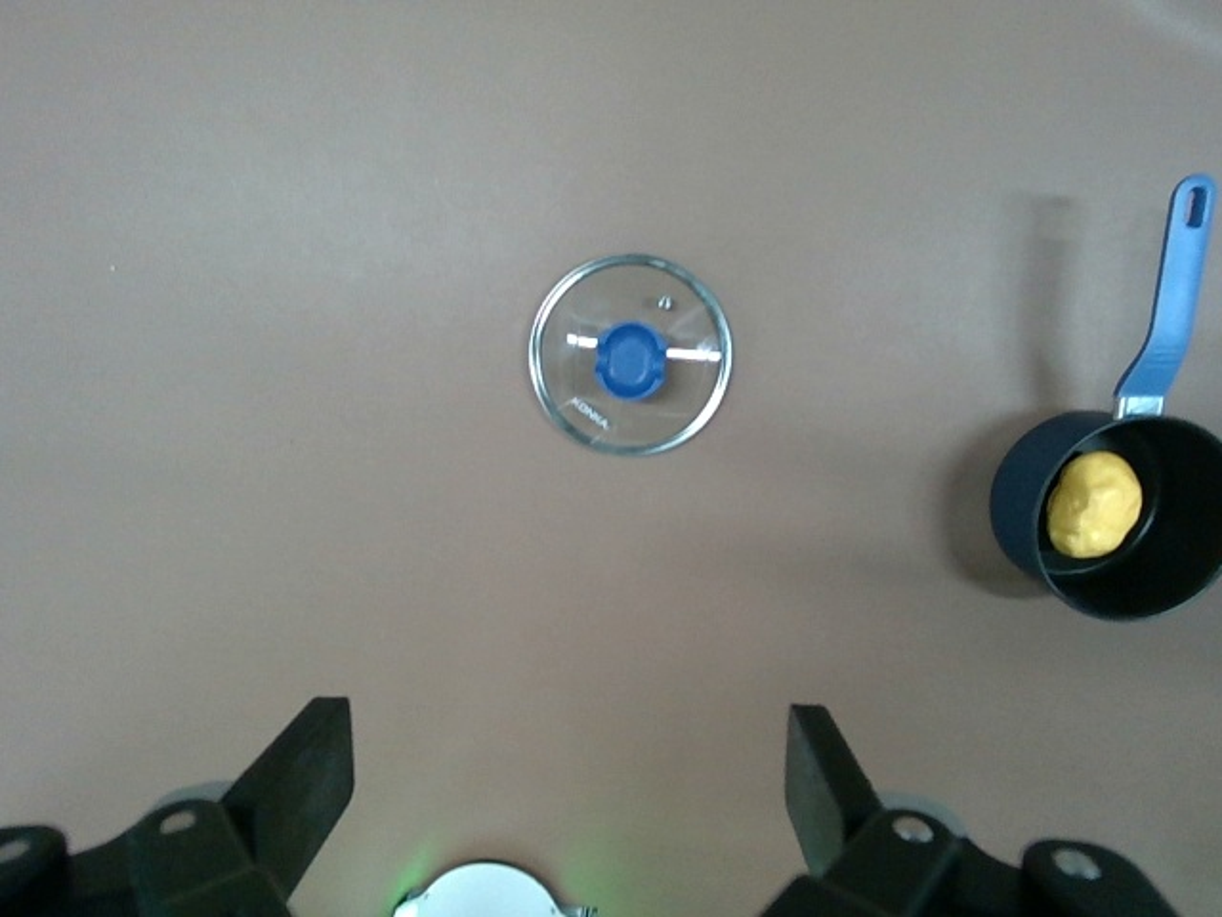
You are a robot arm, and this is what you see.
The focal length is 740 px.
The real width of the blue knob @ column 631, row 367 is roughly 0.05 metres.
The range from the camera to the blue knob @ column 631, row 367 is 0.59 metres.
